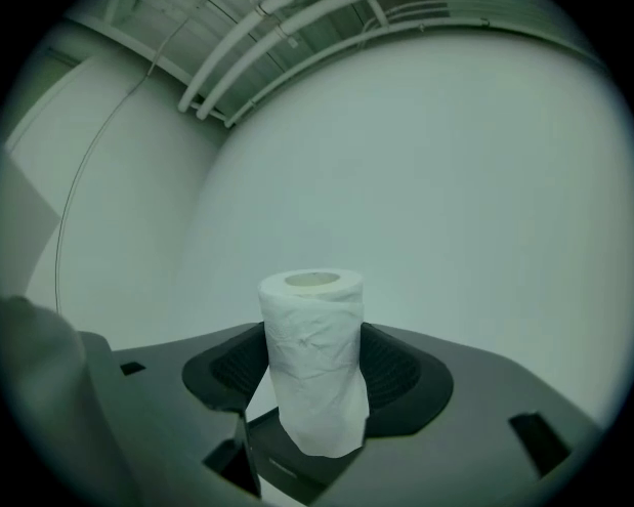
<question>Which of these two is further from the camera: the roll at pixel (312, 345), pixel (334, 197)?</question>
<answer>pixel (334, 197)</answer>
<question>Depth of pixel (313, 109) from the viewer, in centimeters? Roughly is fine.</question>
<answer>42 centimeters</answer>
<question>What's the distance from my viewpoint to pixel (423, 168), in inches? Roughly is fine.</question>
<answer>8 inches</answer>
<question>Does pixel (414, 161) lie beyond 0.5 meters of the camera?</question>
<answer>no</answer>
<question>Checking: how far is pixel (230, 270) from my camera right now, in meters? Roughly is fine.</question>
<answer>0.39 meters</answer>
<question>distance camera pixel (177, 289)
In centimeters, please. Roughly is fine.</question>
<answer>67 centimeters</answer>
